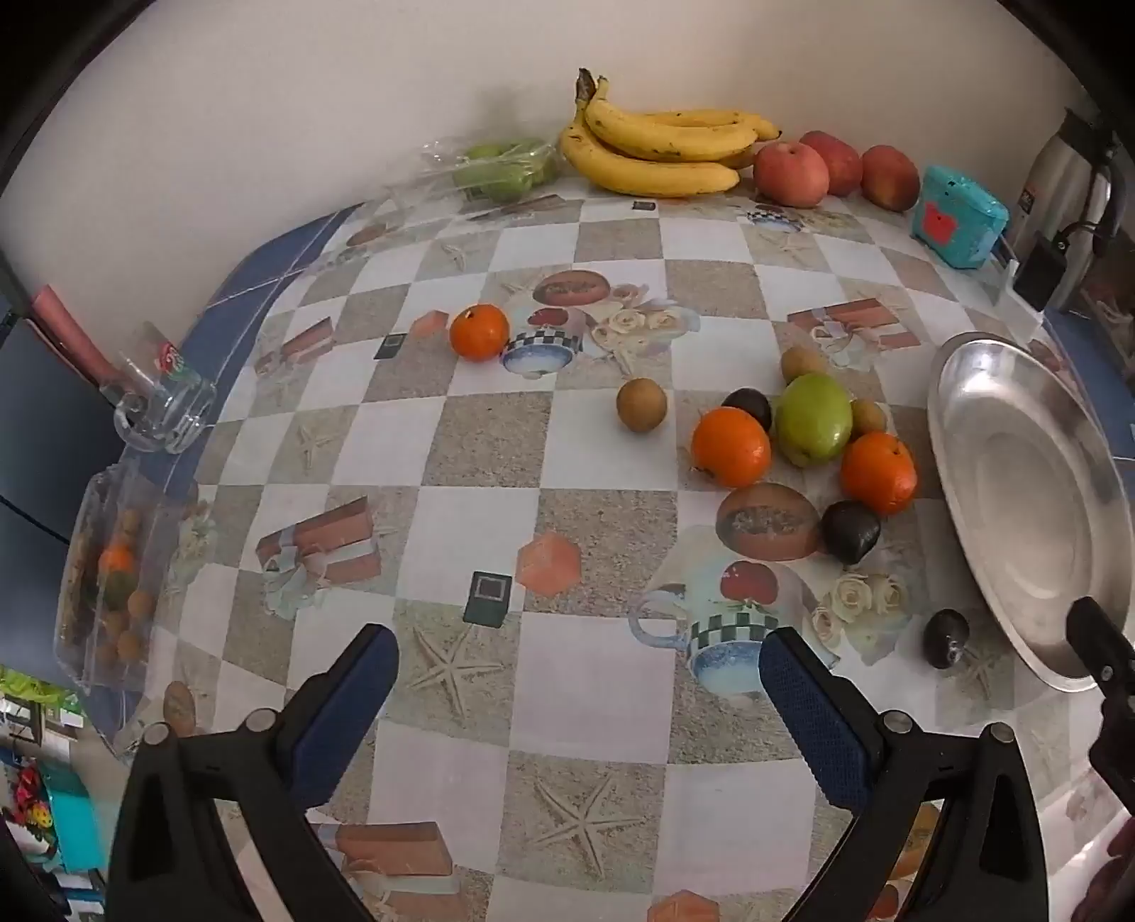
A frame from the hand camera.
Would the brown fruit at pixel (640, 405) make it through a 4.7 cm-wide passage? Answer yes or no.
Yes

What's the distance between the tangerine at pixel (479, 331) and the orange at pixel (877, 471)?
Straight line: 22.2 cm.

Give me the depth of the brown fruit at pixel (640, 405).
I'd say 20.4 cm.

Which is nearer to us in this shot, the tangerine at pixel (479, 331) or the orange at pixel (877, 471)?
Going with the orange.

